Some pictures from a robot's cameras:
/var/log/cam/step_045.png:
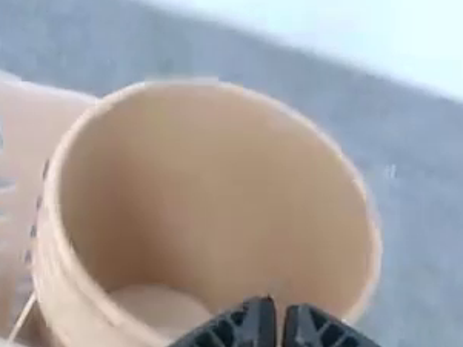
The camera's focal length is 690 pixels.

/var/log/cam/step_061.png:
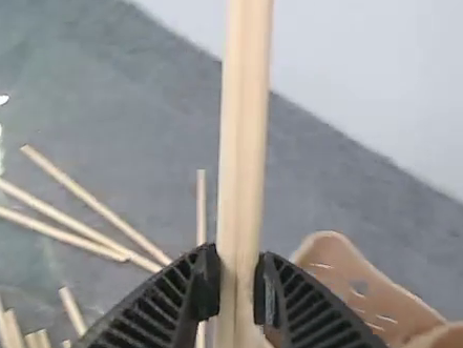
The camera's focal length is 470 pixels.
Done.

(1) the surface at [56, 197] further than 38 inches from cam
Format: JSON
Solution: {"result": false}
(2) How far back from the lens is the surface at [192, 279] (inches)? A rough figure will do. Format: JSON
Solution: {"result_in": 5}
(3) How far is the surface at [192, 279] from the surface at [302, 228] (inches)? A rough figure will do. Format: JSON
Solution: {"result_in": 13}
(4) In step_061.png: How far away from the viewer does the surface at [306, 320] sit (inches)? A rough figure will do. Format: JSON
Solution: {"result_in": 4}
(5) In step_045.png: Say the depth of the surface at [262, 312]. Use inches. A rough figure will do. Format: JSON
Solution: {"result_in": 5}
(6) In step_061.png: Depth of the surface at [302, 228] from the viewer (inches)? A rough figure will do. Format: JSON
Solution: {"result_in": 17}
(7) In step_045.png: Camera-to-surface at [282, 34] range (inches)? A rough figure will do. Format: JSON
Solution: {"result_in": 18}
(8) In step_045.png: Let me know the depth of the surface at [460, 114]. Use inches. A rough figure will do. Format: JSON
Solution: {"result_in": 20}
